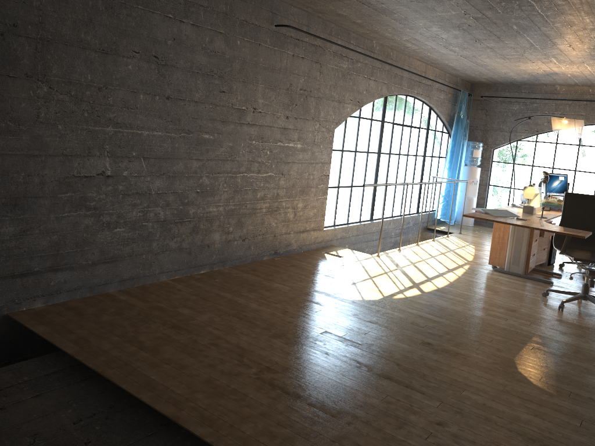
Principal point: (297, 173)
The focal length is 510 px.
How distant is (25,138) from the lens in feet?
10.3

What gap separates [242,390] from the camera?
2546 millimetres

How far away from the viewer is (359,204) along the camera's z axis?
20.9 meters

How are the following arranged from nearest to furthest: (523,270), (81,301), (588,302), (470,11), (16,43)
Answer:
1. (16,43)
2. (81,301)
3. (470,11)
4. (588,302)
5. (523,270)

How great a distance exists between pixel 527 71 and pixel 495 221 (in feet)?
12.6

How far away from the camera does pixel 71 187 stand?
3409mm

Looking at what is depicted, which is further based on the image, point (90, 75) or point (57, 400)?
point (90, 75)

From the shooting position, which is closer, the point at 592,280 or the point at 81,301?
the point at 81,301

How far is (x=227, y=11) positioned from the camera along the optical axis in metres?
4.32

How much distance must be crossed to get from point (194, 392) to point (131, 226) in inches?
66.2

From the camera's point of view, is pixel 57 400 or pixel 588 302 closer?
pixel 57 400

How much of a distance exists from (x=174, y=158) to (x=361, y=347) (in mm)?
2021

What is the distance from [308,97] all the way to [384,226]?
265cm

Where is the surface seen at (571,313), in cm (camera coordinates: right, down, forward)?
(236, 121, 441)

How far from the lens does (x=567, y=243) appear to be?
14.9 ft

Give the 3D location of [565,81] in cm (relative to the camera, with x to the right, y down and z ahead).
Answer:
(413, -141, 789)

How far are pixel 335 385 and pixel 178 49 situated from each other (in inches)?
105

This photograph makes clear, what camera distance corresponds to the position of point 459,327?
3.77 m

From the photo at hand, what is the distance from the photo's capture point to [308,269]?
4.97 m

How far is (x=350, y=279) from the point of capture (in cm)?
478

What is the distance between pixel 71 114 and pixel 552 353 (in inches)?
141

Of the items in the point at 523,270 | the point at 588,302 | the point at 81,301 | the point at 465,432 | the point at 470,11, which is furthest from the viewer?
the point at 523,270

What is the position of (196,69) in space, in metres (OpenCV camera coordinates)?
(-0.81, -0.83, 4.13)
